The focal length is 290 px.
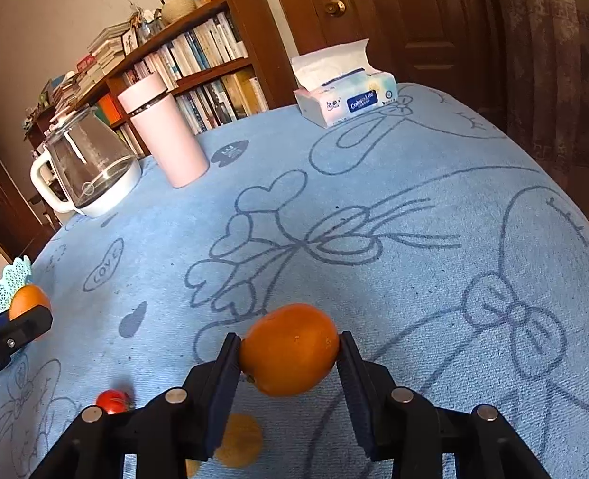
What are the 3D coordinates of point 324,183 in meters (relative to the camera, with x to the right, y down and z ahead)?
(0.028, -0.052, 0.270)

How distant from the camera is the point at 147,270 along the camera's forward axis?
0.861 feet

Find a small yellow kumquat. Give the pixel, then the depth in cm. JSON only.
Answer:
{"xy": [239, 441], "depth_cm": 10.9}

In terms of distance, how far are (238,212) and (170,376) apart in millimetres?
166

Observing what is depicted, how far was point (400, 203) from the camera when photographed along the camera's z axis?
221mm

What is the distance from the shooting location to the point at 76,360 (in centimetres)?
20.1

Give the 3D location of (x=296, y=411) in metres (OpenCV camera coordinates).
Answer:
(0.001, 0.087, 0.131)

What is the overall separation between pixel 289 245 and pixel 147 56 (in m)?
1.335

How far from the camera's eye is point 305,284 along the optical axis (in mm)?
192

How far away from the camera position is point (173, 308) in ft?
0.700

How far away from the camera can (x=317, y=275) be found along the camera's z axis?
0.194 m

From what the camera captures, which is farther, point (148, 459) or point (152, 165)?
point (152, 165)

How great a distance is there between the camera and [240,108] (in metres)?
1.090

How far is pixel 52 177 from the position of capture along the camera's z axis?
1688mm

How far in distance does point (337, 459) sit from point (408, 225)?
0.161 metres

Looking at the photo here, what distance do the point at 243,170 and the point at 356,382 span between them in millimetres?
304

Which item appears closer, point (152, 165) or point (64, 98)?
point (152, 165)

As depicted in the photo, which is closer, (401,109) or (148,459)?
(148,459)

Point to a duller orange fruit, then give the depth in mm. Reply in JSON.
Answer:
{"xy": [289, 350], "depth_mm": 99}
